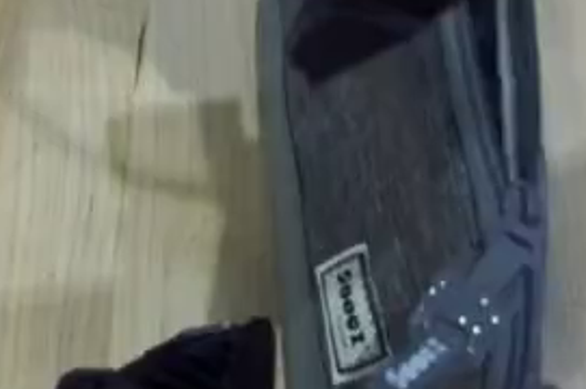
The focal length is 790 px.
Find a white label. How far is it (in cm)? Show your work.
Pixel: (360, 349)
Opposite edges: (337, 256), (363, 374)
Apparent size = √((363 − 337)² + (374 − 256)²) = 121 px
Physical size ≈ 3.5 cm
Distance = focal length × physical size ÷ apparent size = 790 × 3.5 ÷ 121 = 22.9 cm
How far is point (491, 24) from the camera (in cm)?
20.3
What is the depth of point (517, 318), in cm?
17.9
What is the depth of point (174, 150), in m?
0.291
